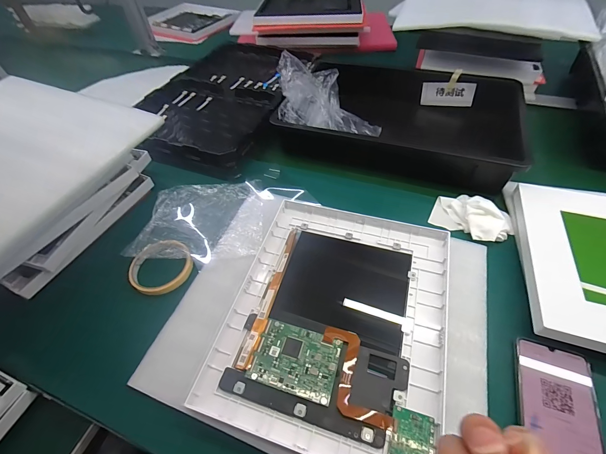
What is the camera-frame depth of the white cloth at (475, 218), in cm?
46.1
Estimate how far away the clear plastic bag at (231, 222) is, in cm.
48.5
